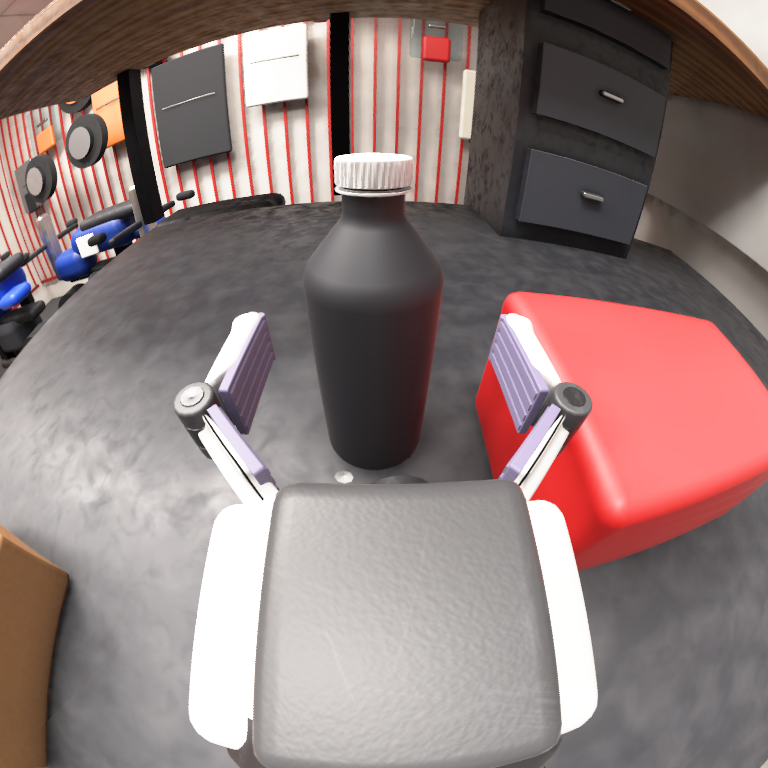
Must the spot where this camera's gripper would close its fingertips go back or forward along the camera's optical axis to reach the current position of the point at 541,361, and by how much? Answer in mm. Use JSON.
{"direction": "back", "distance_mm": 29}

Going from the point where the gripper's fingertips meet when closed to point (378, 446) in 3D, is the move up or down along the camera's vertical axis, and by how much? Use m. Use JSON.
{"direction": "down", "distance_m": 0.066}

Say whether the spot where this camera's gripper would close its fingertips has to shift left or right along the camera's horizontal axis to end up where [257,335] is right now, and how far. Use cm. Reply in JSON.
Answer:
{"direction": "left", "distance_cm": 4.8}

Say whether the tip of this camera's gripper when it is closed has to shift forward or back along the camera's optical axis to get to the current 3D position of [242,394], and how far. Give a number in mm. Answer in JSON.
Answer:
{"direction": "back", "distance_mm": 31}

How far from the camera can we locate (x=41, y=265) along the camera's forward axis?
214.7cm

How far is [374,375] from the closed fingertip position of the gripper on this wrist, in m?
0.049

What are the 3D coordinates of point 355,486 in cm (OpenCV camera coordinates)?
(-0.3, 1.2, 3.7)

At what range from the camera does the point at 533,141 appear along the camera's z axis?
0.502 metres

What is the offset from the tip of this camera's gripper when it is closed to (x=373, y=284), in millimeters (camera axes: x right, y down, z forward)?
(-5, -25, 11)

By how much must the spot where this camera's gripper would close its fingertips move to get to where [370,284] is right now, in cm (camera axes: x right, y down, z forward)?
(-0.6, -2.5, 1.1)

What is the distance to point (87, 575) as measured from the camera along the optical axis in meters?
0.164

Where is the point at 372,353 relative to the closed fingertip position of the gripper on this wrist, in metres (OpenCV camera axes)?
(-0.006, 0.005, 0.035)

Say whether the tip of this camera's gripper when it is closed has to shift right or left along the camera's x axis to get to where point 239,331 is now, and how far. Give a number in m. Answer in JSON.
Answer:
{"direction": "left", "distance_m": 0.054}

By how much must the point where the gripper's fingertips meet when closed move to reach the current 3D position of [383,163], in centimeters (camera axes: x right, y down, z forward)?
(0.0, -7.4, -1.6)

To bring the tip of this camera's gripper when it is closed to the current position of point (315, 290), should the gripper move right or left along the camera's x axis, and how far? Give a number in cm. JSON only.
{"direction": "left", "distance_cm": 3.4}

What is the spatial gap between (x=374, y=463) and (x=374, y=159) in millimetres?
205

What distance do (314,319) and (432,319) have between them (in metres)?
0.064

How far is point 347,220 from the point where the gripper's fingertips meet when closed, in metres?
0.062

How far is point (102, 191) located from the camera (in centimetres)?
184.6

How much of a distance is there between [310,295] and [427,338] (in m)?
0.068
